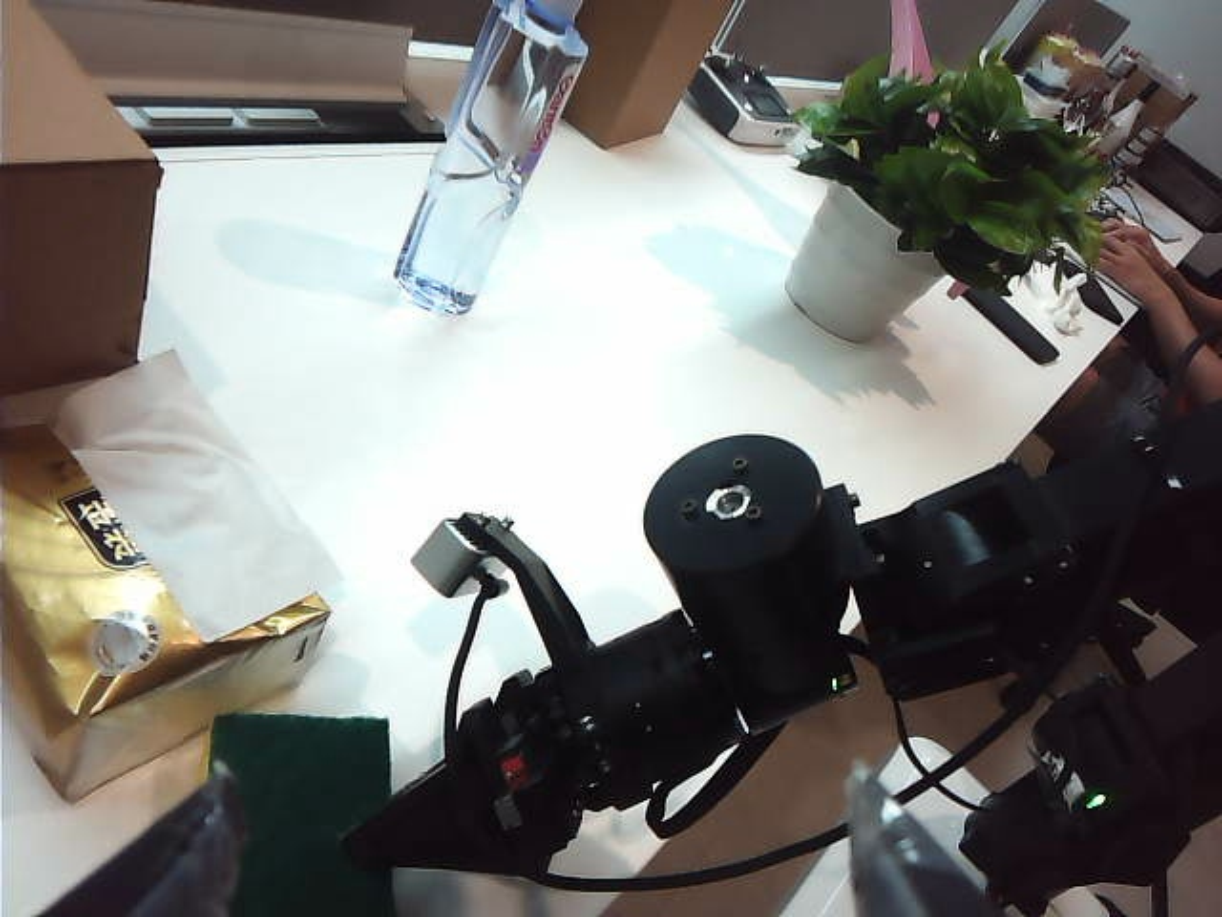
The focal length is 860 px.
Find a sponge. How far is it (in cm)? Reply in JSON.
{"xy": [312, 774], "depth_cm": 33.1}
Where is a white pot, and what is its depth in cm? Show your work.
Position in the image: (850, 281)
Edges: (806, 234), (902, 313)
Size in the image = sqrt((902 - 806)^2 + (313 - 234)^2) = 124 px
Actual size: about 12.8 cm
Distance = focal length * actual size / size in the image = 860 * 12.8 / 124 = 88.8 cm
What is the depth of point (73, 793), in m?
0.320
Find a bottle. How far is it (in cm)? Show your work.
Position in the image: (527, 58)
Edges: (447, 133), (536, 166)
Size in the image = sqrt((536 - 447)^2 + (166 - 133)^2) = 95 px
Actual size: about 5.9 cm
Distance = focal length * actual size / size in the image = 860 * 5.9 / 95 = 53.4 cm
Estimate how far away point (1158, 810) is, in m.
0.416
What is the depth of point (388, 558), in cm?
46.2
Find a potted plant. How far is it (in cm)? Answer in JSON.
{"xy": [961, 186], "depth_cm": 75.1}
